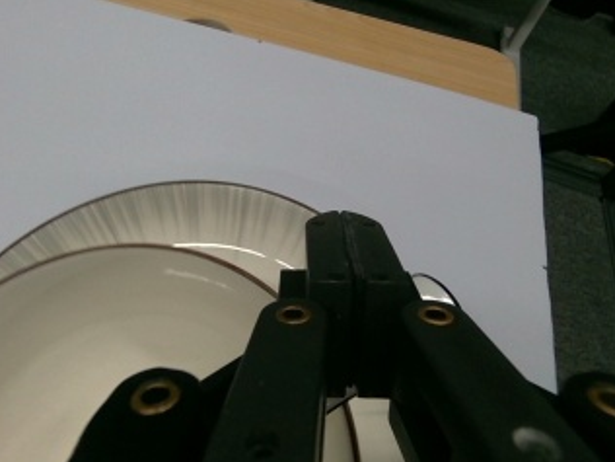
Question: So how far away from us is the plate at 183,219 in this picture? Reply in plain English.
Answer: Seen from the camera, the plate at 183,219 lies at a depth of 18 centimetres.

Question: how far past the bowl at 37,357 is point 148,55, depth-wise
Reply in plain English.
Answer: Measured from the camera, point 148,55 sits behind the bowl at 37,357 by 16 centimetres.

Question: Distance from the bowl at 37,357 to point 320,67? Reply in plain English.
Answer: The segment joining point 320,67 and the bowl at 37,357 has a length of 24 centimetres.

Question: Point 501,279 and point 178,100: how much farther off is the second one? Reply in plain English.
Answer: Point 178,100 sits deeper in the scene than point 501,279, by 4 centimetres.

